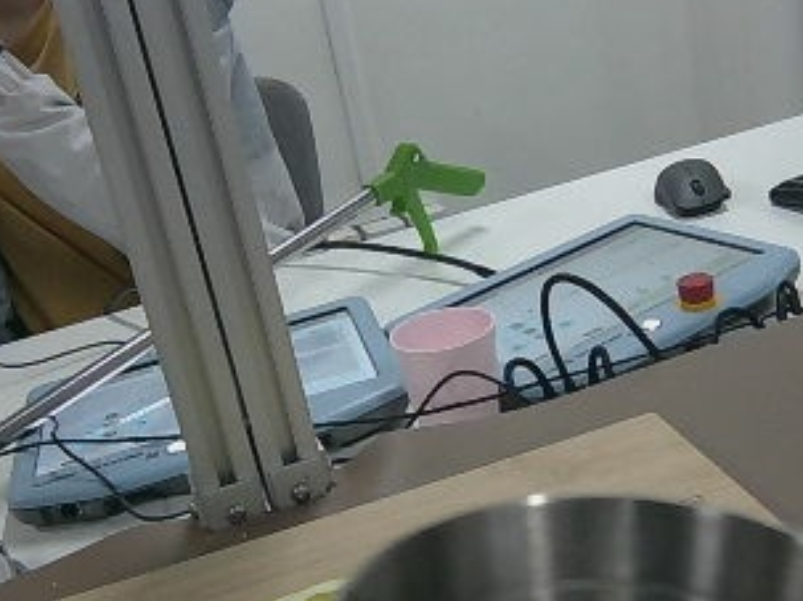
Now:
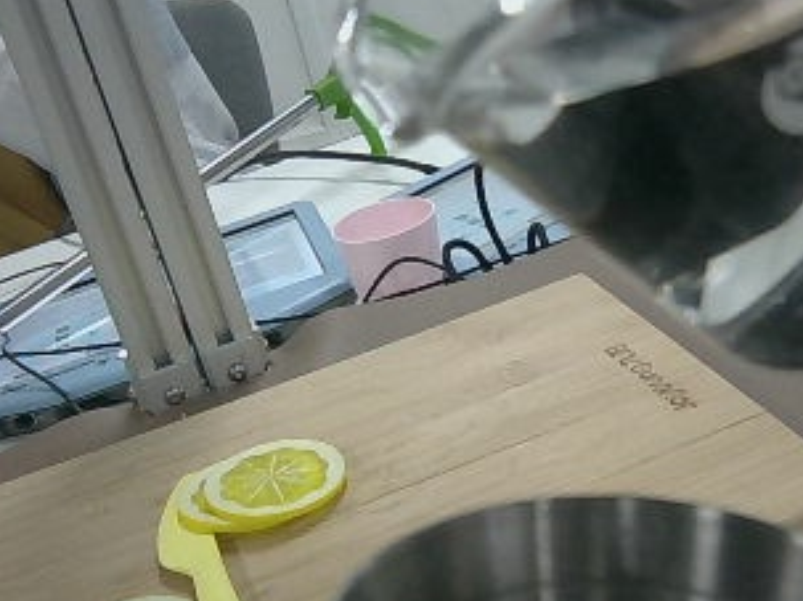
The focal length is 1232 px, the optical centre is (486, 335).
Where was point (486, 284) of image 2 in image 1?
[552, 414]
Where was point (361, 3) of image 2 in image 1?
moved
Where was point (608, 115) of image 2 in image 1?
moved
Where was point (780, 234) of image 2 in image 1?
moved
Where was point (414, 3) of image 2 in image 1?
moved
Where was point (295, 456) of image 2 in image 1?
hidden
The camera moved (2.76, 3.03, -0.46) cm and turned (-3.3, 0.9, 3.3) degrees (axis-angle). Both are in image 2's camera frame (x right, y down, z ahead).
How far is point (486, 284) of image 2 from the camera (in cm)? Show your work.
In image 1: (552, 414)
Lens distortion: small
Corrected for the turn = (552, 414) rotated by (3.3, -0.9, -3.3) degrees = (535, 340)
Shift in y = 340 - 284 = 56 px
Pixels from centre = 340 - 335 = 5 px
Depth = (focal length * move down - pixels from centre * move ahead) / shift = (1232 * 3.03 - 5 * (-0.46)) / 56 = (3732.96 - (-2.3)) / 56 = 3735.26 / 56 = 66.7 cm
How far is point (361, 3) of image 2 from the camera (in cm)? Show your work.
In image 1: it moved, so can't triangulate
Estimated depth ≈ 14.5 cm
